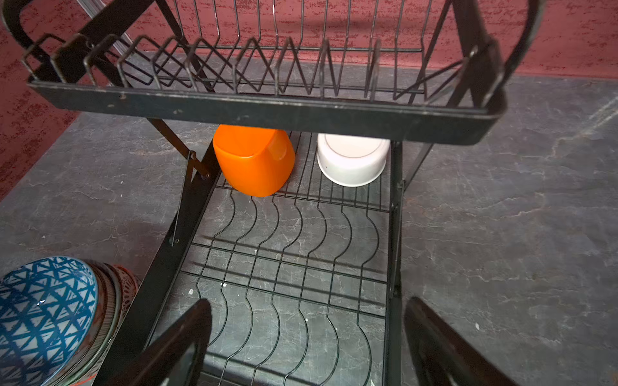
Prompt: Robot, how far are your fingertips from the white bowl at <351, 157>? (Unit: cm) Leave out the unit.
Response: 22.1

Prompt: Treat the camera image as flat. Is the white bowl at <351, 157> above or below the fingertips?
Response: above

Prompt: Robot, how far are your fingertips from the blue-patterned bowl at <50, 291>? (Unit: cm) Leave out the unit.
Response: 27.7

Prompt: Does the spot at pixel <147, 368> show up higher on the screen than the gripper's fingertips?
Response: no

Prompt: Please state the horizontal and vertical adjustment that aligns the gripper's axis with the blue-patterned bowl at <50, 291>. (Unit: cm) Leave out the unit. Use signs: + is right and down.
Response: -24.9, 8.9

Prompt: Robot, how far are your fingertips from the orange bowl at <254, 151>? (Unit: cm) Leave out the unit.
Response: 21.7

